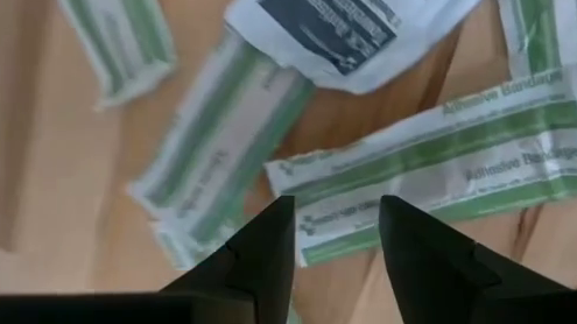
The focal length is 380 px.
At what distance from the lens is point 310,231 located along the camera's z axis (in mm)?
121

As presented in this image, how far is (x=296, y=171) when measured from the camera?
0.389ft

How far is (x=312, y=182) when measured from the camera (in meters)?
0.118

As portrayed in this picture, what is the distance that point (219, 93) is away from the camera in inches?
4.75

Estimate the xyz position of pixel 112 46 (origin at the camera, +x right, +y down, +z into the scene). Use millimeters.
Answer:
(-59, -39, 127)

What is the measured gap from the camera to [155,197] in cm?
13.4

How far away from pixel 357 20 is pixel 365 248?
0.069 meters

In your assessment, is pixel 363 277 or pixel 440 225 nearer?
pixel 440 225

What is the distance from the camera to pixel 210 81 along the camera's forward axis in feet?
0.395

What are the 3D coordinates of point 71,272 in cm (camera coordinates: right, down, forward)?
(-8.3, 4.2, 15.1)

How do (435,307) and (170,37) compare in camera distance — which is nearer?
(435,307)

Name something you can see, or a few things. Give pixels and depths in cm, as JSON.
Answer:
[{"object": "green strip", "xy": [438, 173], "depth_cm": 10.8}, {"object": "dark-marked sachet", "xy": [358, 6], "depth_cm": 10.4}]

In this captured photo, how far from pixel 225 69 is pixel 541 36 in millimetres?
90

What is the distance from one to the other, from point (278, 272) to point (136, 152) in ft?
0.262

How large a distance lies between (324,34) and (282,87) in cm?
2.0

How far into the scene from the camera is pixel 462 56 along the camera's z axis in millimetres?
100

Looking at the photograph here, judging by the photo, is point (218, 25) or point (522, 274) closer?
point (522, 274)

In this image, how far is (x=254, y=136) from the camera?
4.73 inches
